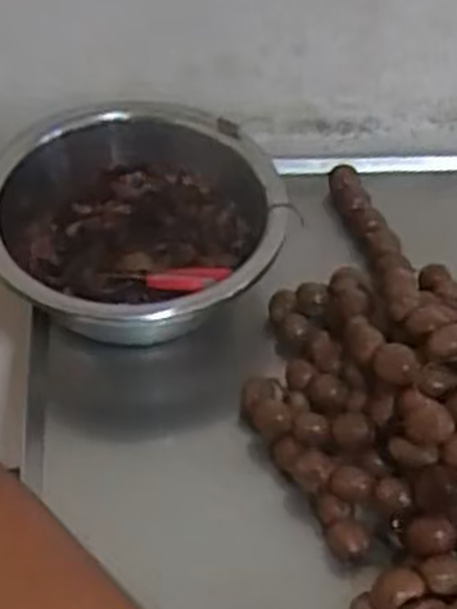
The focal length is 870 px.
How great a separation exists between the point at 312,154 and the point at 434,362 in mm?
370

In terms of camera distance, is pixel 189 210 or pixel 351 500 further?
pixel 189 210

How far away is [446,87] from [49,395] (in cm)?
54.6

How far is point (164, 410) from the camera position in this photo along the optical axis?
35.37 inches

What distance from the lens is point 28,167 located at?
0.899m

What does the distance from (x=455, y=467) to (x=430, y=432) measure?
33 mm

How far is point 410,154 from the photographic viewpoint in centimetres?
103.6

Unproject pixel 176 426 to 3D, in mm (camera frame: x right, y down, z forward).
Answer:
(-55, 128, 901)

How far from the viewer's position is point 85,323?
2.479 feet

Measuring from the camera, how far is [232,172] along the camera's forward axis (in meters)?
0.909

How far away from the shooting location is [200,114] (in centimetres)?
90.5

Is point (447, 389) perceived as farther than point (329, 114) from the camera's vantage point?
No

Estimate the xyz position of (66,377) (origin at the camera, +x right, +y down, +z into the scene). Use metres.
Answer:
(-0.172, 0.078, 0.911)

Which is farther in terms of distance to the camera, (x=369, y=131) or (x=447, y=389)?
(x=369, y=131)

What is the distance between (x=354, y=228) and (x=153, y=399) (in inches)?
11.11

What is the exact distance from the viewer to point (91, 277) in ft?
2.817

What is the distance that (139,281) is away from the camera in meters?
0.832

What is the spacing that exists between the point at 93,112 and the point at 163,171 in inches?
3.49

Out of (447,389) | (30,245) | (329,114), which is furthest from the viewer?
(329,114)

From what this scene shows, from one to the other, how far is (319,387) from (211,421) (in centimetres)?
15.4

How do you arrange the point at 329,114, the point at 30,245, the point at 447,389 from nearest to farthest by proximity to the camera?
1. the point at 447,389
2. the point at 30,245
3. the point at 329,114

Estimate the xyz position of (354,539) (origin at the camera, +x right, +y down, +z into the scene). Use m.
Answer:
(0.105, 0.194, 0.700)

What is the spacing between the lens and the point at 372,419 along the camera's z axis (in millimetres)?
734
